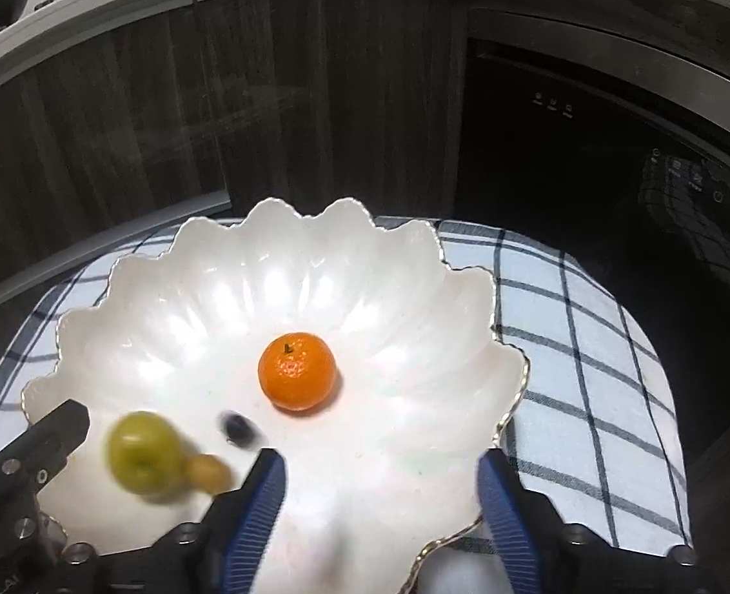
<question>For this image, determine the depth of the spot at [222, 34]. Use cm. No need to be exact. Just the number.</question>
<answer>44</answer>
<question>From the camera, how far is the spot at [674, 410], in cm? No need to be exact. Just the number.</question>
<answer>22</answer>
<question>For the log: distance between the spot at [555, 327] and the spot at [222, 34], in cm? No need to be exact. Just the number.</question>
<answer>55</answer>
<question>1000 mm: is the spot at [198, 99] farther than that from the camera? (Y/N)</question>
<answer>N</answer>
